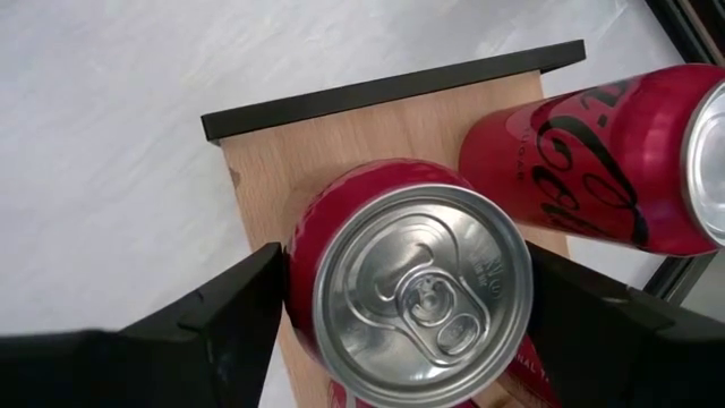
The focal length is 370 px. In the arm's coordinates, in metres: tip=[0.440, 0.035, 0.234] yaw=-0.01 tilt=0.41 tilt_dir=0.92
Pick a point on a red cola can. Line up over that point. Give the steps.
Red cola can: pixel (411, 290)
Where the gripper would land: (397, 266)
Gap right in the picture ≈ -0.006 m (measured parallel to the ground, though from here the point appears right of the landing spot)
Gap up in the picture ≈ 0.000 m
Picture right, in the arm's axes = (cos(yaw), sin(yaw)) = (cos(-0.01), sin(-0.01)) = (1.000, -0.010)
Picture up, in the arm's axes = (-sin(yaw), cos(yaw)) = (0.010, 1.000)
Move = gap right × picture right + gap up × picture up = -0.006 × (1.000, -0.010) + 0.000 × (0.010, 1.000) = (-0.006, 0.000) m
Target = tip + move = (0.440, 0.035) + (-0.006, 0.000) = (0.434, 0.035) m
Length of the move = √((-0.006)² + 0.000²) = 0.006 m
Already lined up (within 0.02 m)? 0.006 < 0.02, so yes
